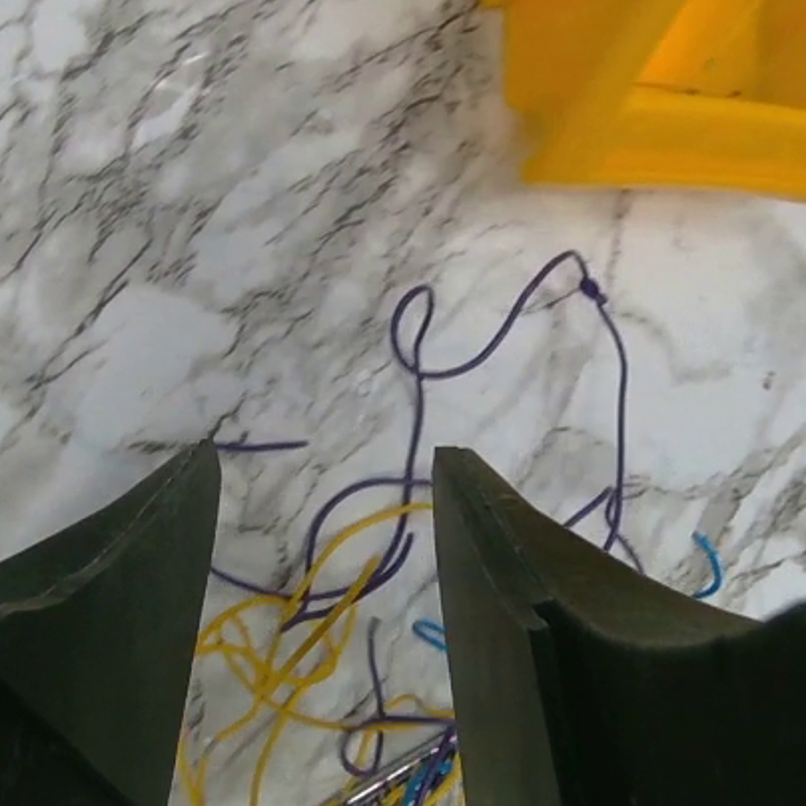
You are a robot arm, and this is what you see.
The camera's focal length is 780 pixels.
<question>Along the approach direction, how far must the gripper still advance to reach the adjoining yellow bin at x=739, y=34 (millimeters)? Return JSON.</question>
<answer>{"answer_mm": 159}</answer>
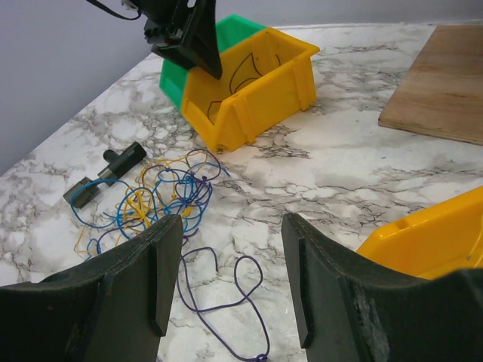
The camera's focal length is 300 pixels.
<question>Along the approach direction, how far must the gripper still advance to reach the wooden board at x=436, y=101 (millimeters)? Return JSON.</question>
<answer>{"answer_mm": 206}</answer>
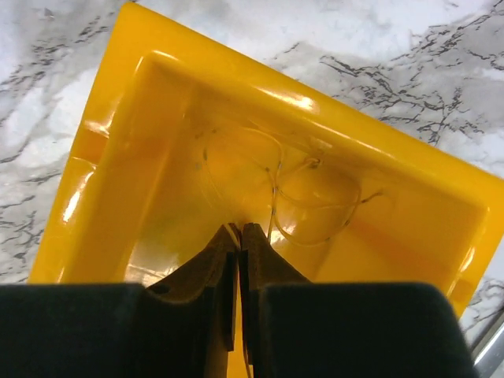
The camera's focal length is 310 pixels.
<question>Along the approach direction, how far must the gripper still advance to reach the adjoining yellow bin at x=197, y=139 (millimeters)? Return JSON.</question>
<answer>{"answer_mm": 32}</answer>
